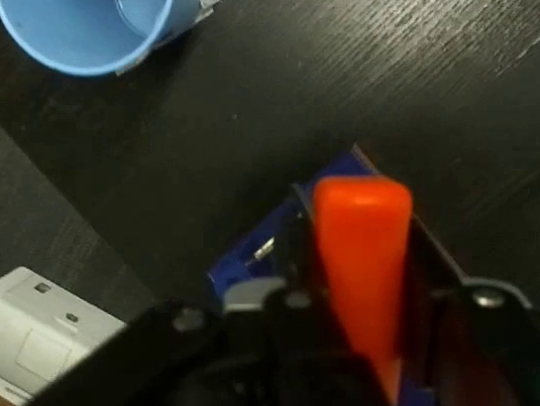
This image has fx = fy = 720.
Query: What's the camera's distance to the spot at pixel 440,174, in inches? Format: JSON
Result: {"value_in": 18.4}
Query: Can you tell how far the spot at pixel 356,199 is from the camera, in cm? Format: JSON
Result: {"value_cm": 15.6}
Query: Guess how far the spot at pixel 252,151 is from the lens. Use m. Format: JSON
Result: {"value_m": 0.482}
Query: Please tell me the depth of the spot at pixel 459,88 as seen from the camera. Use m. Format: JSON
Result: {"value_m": 0.455}
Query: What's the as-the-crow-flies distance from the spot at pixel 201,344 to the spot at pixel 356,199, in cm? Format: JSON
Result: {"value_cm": 5.4}
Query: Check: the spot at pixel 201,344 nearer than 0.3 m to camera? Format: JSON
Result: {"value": true}
